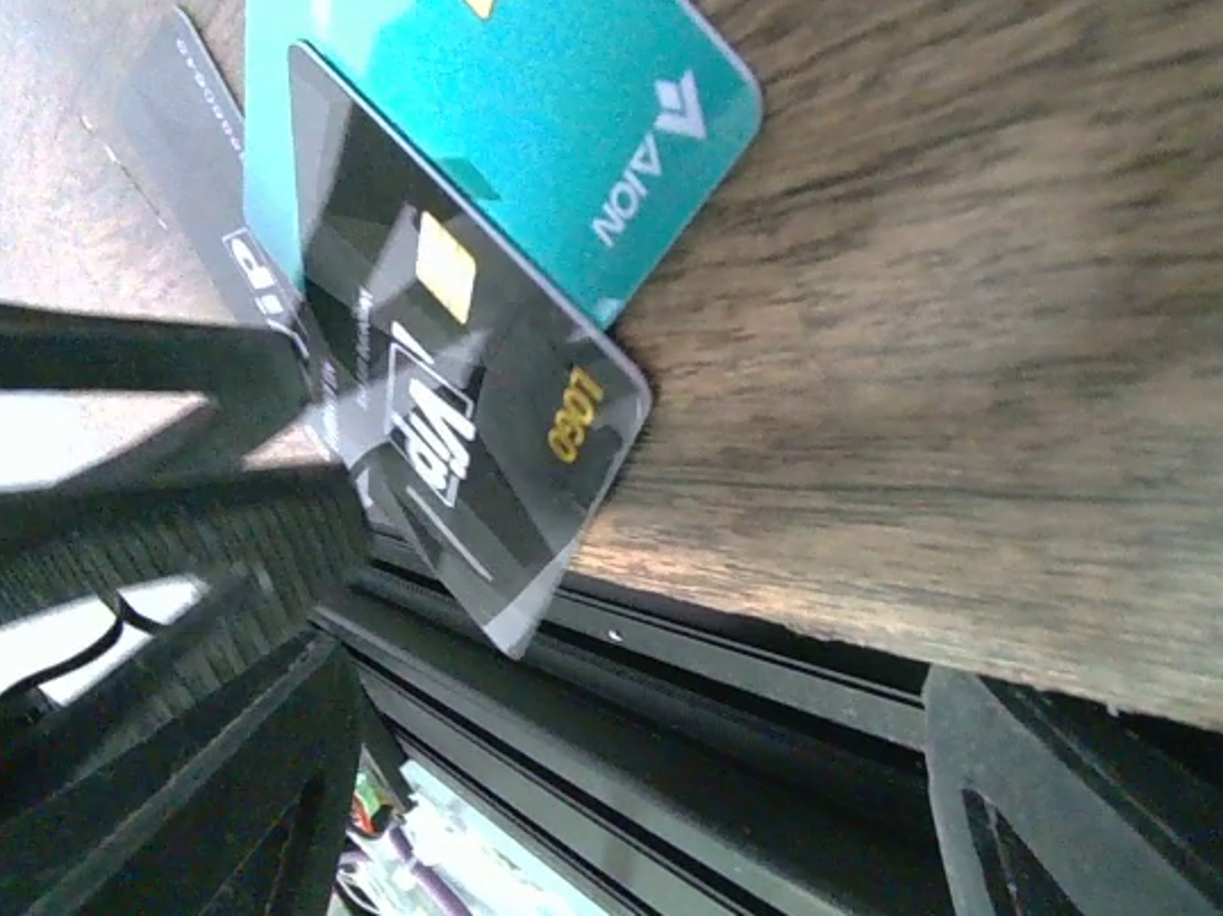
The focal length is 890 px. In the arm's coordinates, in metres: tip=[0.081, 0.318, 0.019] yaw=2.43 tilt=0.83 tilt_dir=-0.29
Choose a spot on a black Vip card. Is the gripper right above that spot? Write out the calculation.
Black Vip card: at (480, 405)
Going straight down, the gripper lands at: (692, 645)
Offset right in the picture ≈ -0.034 m
Offset up in the picture ≈ 0.015 m
Picture right, in the arm's axes = (cos(yaw), sin(yaw)) = (cos(2.43), sin(2.43)) = (-0.757, 0.653)
Picture up, in the arm's axes = (-sin(yaw), cos(yaw)) = (-0.653, -0.757)
Move = offset right * picture right + offset up * picture up = -0.034 * (-0.757, 0.653) + 0.015 * (-0.653, -0.757) = (0.016, -0.034) m
Goal = tip + move = (0.081, 0.318) + (0.016, -0.034) = (0.097, 0.284) m
Distance to move = sqrt(0.016^2 + (-0.034)^2) = 0.038 m
Lined up (within 0.02 m)? 0.038 >= 0.02, so no
